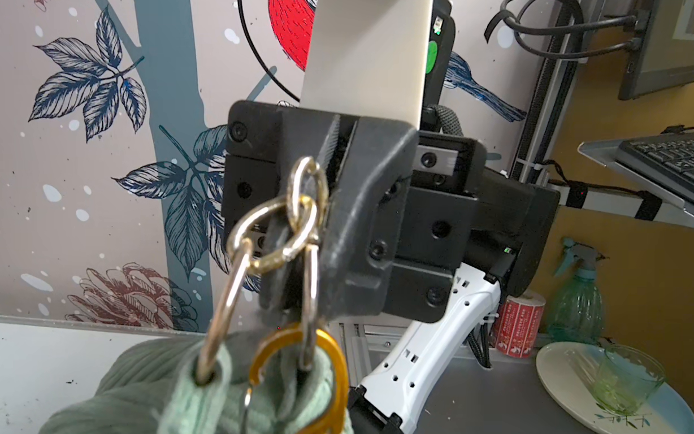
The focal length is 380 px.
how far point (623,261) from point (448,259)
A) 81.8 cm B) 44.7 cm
A
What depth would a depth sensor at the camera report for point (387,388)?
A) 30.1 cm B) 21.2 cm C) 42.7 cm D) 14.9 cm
C
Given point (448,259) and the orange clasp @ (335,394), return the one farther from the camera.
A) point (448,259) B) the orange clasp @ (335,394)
A
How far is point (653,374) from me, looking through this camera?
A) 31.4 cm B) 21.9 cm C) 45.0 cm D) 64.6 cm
D
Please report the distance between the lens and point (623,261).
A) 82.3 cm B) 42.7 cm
A
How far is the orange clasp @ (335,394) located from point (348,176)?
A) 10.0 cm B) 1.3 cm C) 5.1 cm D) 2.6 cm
C
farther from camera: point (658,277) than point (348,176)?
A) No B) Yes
B
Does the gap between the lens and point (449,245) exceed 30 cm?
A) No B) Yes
A
